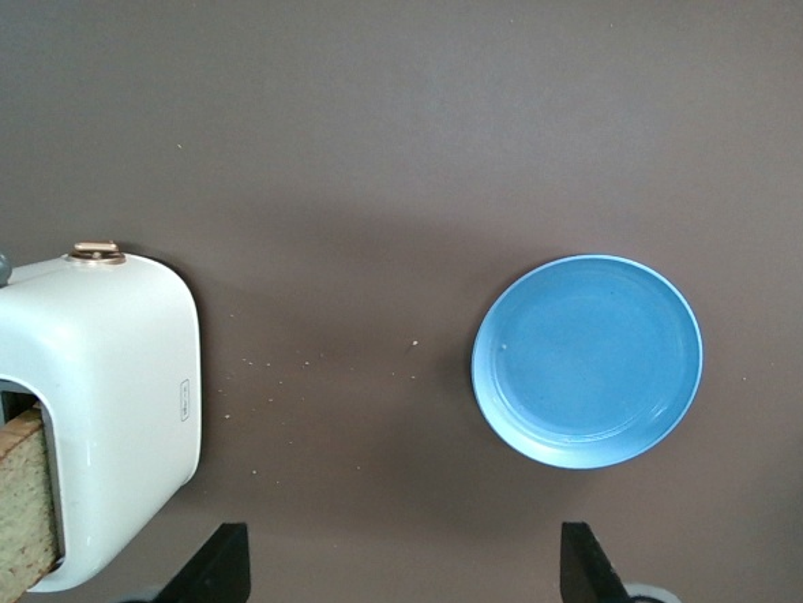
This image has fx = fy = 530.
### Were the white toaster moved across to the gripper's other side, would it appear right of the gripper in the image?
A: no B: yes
B

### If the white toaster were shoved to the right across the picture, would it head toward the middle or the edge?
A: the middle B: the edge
A

